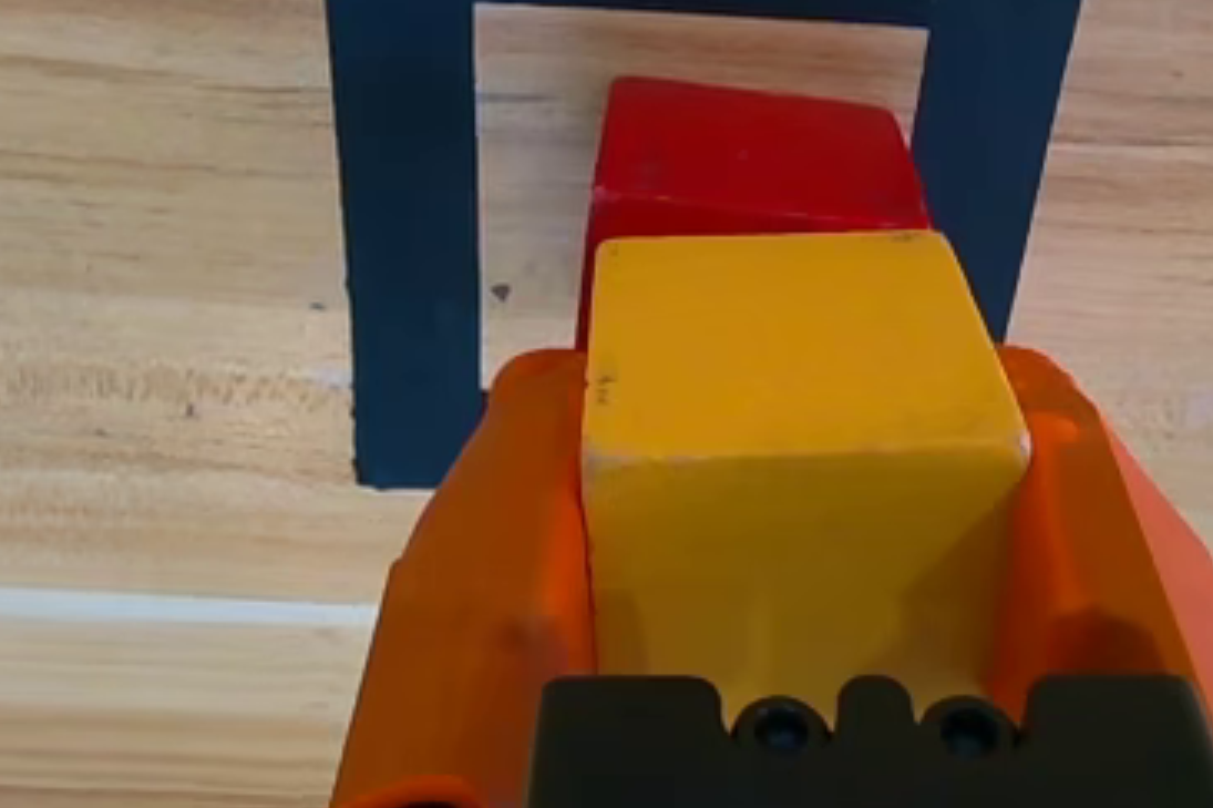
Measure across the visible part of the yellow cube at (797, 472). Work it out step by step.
Real span ≈ 3.9 cm
Edge pixels: (582, 478), (1024, 467)
Span in pixels = √((1024 − 582)² + (478 − 467)²) = 442 px
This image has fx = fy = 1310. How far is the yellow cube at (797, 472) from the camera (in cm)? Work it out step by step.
Depth = focal length × real span / span in pixels = 1310 × 3.9 / 442 = 11.6 cm
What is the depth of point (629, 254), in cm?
13.7
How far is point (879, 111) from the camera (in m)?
0.182
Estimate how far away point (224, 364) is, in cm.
20.4
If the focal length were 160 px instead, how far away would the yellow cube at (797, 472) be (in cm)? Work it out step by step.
Depth = focal length × real span / span in pixels = 160 × 3.9 / 442 = 1.4 cm
